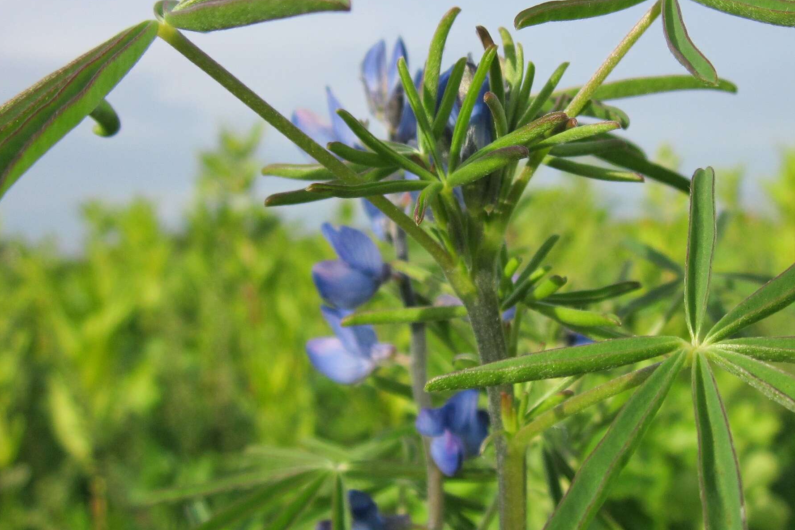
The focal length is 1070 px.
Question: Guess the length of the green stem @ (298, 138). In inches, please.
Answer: roughly 1.4 inches

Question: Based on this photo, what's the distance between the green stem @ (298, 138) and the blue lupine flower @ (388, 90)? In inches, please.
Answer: roughly 1.7 inches

